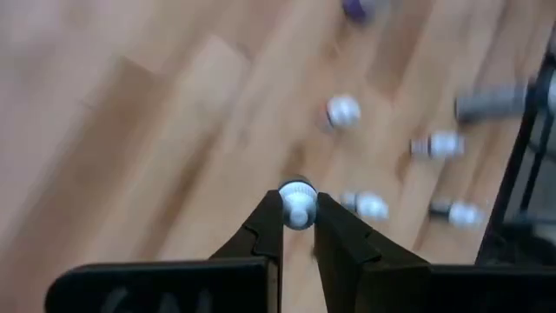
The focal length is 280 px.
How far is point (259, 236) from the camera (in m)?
0.070
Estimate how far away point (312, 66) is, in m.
0.249
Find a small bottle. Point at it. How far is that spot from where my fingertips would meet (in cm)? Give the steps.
Where the fingertips would meet: at (306, 207), depth ≈ 11.0 cm
Small bottle: at (443, 146), depth ≈ 25.3 cm
Forward = object depth - fingertip depth = 25.3 - 11.0 = 14.3 cm
Right of the fingertips ≈ 13.8 cm
Down from the fingertips ≈ -3.0 cm
Distance = √(forward² + right² + down²) = √(14.3² + 13.8² + (-3.0)²) = 20.1 cm
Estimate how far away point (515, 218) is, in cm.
33.8
